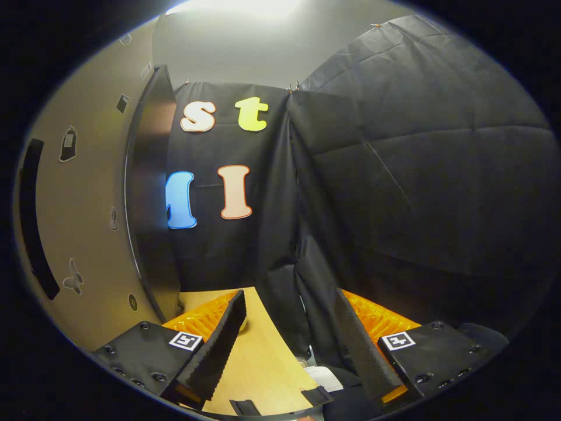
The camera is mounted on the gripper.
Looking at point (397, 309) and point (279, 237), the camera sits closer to point (397, 309).
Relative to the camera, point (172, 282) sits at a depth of 21 inches.
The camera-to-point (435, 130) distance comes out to 11 inches.
